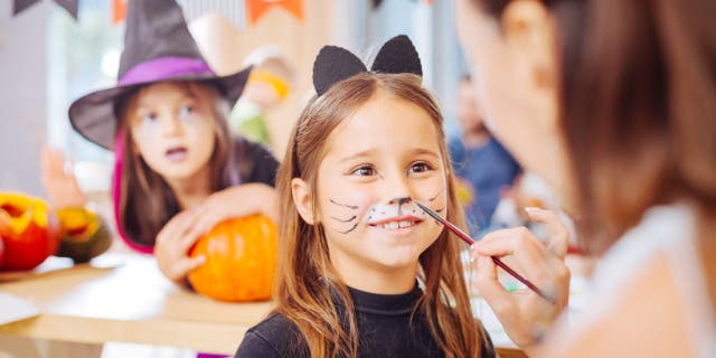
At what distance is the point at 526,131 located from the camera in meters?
0.53

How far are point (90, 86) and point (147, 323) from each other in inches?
114

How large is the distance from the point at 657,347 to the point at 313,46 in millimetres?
3850

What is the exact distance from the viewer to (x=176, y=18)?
1445 millimetres

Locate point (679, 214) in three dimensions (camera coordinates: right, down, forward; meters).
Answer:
(0.19, 0.02, 0.44)

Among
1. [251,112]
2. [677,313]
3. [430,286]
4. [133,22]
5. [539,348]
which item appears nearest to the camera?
[677,313]

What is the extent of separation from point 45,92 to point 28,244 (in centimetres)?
217

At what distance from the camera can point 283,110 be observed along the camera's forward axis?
3.98m

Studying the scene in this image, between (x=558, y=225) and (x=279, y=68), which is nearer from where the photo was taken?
(x=558, y=225)

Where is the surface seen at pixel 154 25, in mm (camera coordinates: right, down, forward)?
(-387, -294, 1435)

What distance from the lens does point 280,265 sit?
990mm

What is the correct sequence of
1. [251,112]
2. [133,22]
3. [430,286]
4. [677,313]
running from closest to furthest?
1. [677,313]
2. [430,286]
3. [133,22]
4. [251,112]

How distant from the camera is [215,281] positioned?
1.19 m

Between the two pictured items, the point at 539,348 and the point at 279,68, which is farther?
the point at 279,68

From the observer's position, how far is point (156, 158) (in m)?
1.41

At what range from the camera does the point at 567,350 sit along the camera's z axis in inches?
17.9

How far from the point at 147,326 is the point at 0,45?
7.74ft

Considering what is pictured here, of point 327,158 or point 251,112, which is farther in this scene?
point 251,112

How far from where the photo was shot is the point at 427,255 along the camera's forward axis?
1.06 m

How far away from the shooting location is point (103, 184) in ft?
9.46

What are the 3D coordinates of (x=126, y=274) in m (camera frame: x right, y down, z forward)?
(-0.43, 0.18, 1.41)

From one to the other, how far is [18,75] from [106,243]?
190 centimetres

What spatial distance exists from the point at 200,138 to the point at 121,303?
1.25 feet
